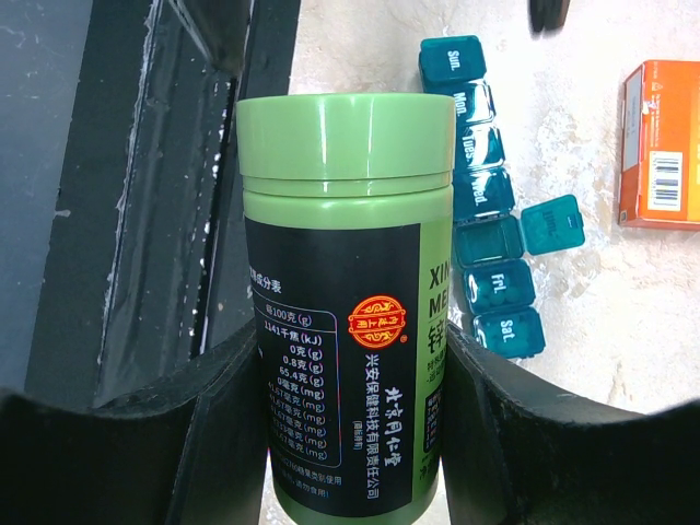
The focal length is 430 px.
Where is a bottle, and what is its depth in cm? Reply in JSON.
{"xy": [346, 174], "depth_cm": 7.9}
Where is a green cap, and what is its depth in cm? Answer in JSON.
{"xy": [385, 136], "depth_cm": 7.8}
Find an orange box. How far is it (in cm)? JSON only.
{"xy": [660, 181], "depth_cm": 25.1}
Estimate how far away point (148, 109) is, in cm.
29.9
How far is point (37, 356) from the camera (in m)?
0.290
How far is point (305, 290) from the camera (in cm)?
8.8
